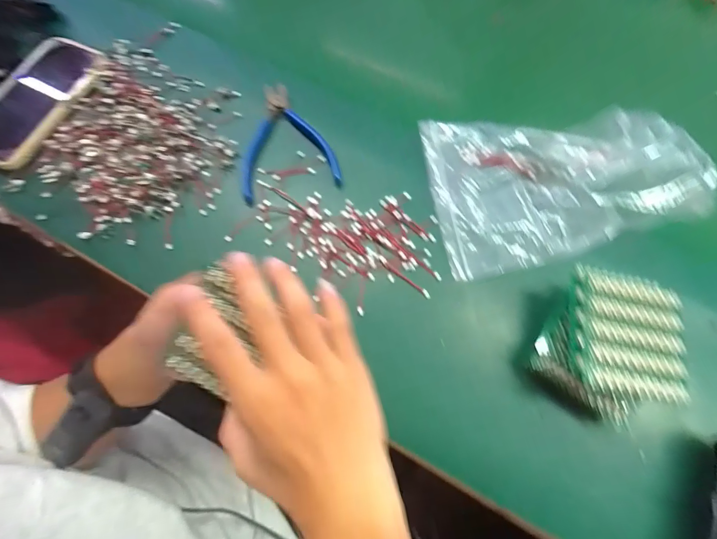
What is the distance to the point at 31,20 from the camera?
1.554ft

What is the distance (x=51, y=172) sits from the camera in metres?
0.393

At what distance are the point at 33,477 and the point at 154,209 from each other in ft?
0.792

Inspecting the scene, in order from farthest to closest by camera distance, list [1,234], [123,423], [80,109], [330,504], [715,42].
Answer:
[1,234]
[715,42]
[80,109]
[123,423]
[330,504]

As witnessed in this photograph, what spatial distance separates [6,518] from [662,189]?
55.4cm

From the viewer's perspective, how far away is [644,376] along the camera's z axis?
27.6 cm

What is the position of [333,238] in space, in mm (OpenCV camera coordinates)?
(-25, -31, 372)

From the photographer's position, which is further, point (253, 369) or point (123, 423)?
point (123, 423)

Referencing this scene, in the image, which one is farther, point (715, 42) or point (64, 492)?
point (715, 42)

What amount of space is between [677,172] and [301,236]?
335 millimetres

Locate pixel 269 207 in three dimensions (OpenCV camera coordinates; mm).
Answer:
(-91, -64, 382)

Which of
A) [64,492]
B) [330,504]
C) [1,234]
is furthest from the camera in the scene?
[1,234]

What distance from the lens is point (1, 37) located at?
0.464m

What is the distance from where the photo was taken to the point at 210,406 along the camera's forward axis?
1.475ft

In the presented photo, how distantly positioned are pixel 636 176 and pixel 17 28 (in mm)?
729

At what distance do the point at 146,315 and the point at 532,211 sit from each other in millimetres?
349

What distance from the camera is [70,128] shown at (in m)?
0.408

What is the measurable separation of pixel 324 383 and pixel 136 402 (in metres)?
0.218

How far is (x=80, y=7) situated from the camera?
58.4 centimetres

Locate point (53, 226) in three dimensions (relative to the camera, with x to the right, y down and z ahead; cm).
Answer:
(-31.5, -4.4, 38.3)

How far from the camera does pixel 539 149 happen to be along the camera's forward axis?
0.364 m

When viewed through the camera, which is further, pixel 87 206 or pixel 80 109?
pixel 80 109

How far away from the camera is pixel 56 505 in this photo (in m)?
0.272
